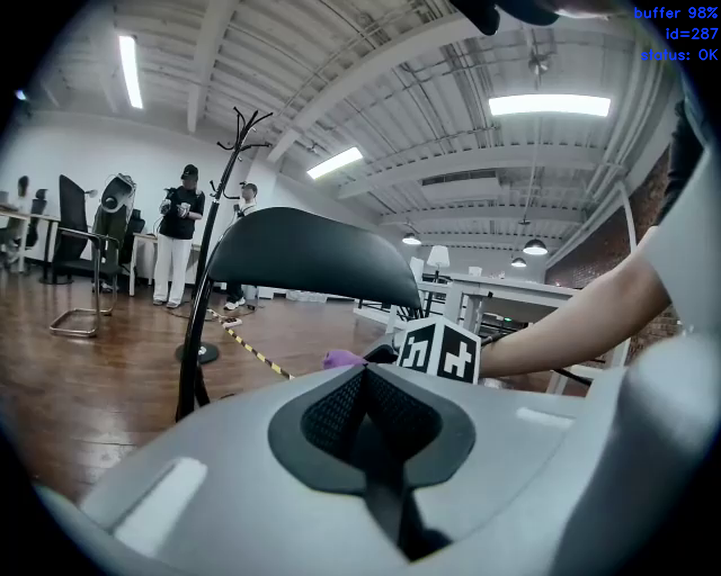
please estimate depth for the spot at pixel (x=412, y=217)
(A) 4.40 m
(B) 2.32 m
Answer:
A
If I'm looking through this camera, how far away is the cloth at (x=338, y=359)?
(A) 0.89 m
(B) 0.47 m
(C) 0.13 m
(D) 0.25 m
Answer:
D
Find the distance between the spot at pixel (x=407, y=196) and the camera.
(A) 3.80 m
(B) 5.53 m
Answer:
A
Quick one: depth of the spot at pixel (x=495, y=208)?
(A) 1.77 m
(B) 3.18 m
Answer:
B
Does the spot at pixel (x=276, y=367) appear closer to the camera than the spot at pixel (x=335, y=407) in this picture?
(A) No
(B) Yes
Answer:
A
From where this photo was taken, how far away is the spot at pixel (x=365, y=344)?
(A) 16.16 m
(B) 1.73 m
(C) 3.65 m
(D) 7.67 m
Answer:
B
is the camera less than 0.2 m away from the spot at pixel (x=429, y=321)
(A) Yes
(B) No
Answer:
A
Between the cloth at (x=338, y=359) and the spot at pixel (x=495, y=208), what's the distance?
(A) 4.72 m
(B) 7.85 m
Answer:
A
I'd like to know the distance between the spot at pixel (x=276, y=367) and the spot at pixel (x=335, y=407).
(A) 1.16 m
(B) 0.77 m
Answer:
A
